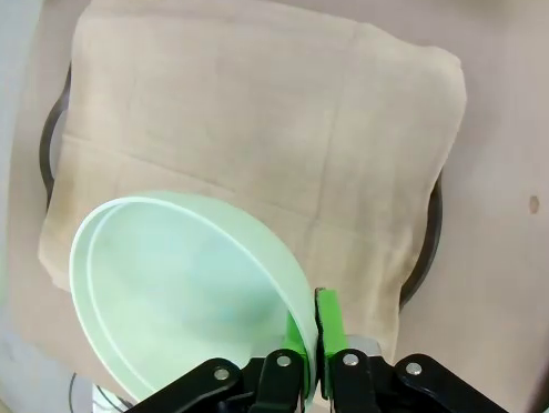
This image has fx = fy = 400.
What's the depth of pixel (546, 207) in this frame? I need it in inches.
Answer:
11.9in
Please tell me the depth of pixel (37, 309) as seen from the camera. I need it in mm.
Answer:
484mm
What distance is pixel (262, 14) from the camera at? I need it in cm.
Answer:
35.2cm
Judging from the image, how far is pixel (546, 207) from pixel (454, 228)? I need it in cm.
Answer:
9.1cm
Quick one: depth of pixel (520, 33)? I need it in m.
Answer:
0.290m
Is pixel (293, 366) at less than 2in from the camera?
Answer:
no
